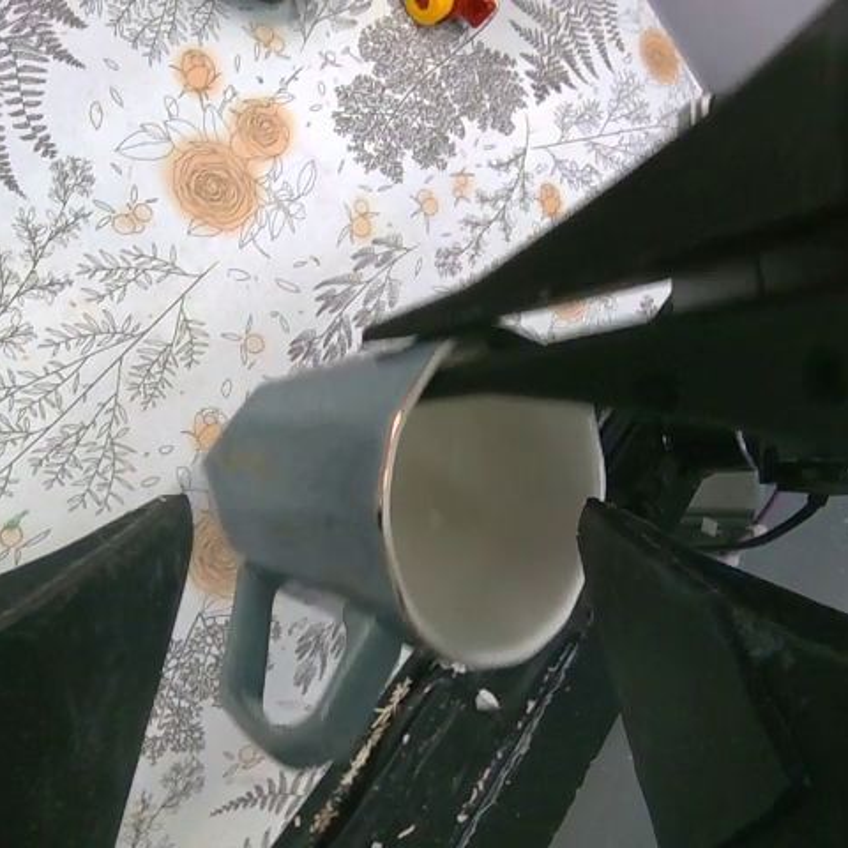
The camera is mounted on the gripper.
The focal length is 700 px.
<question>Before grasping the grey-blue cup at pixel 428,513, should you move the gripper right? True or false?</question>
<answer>True</answer>
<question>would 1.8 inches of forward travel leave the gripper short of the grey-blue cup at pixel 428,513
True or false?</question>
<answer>False</answer>
